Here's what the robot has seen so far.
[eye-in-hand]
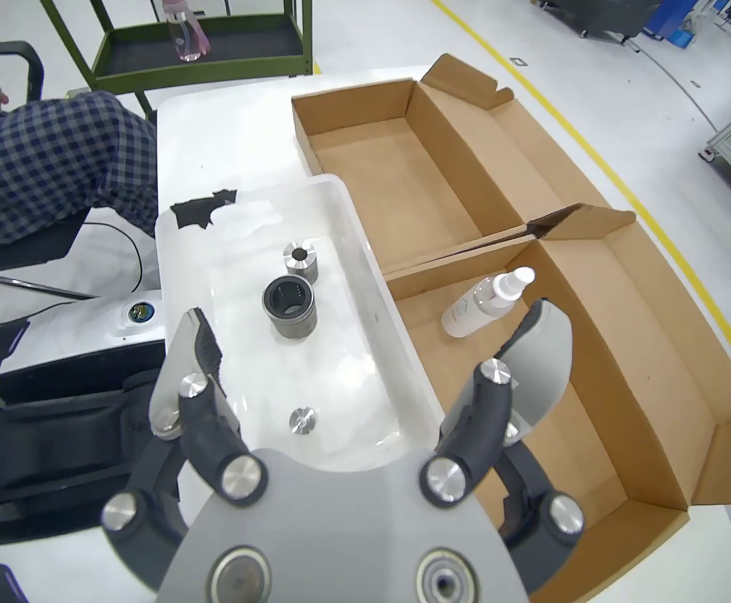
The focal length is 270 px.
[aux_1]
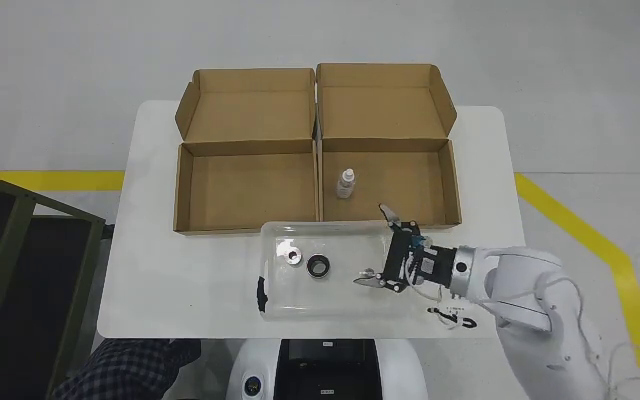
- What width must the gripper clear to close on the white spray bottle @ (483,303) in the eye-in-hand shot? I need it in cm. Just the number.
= 4.0
